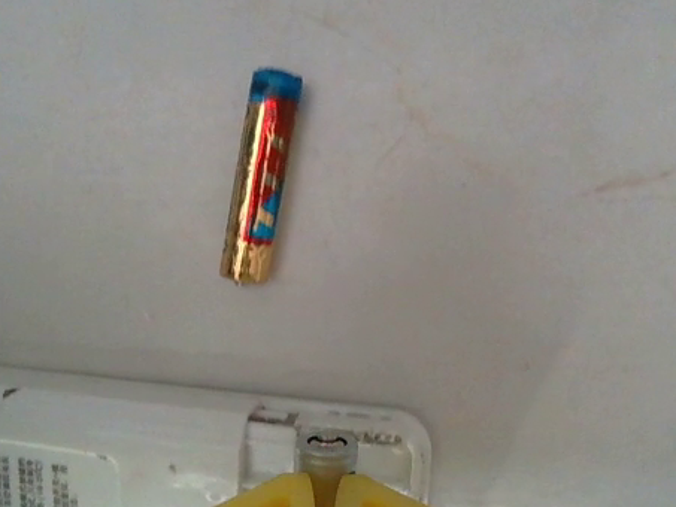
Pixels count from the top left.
Work out how long the battery at <275, 88> is.
0.041 m or so.
